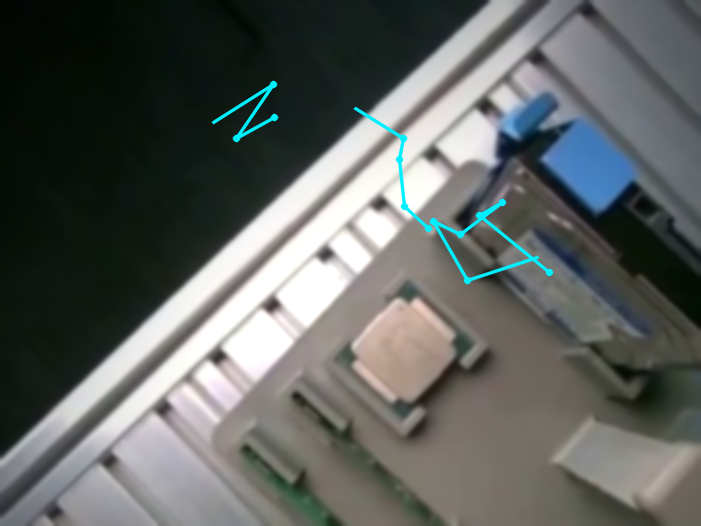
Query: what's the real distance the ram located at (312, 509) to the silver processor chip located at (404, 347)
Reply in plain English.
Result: From the ram located at (312, 509) to the silver processor chip located at (404, 347) it is 9.2 centimeters.
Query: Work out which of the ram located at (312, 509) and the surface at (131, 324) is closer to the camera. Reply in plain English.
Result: Measured from the camera, the closer of the ram located at (312, 509) and the surface at (131, 324) is the ram located at (312, 509).
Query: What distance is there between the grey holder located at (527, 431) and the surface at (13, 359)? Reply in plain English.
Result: The real-world distance between the grey holder located at (527, 431) and the surface at (13, 359) is approximately 112.3 centimeters.
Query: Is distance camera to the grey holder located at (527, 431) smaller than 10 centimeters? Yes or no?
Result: No.
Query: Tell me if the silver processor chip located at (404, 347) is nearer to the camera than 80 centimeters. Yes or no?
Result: Yes.
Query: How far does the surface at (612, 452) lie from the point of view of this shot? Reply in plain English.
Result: Looking through the camera, the surface at (612, 452) is about 29.6 centimeters away.
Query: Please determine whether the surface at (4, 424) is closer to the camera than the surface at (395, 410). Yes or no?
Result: No.
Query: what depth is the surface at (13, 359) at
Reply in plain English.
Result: Looking through the camera, the surface at (13, 359) is about 124.2 centimeters away.
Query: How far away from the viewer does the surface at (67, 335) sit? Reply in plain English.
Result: Seen from the camera, the surface at (67, 335) lies at a depth of 124.4 centimeters.
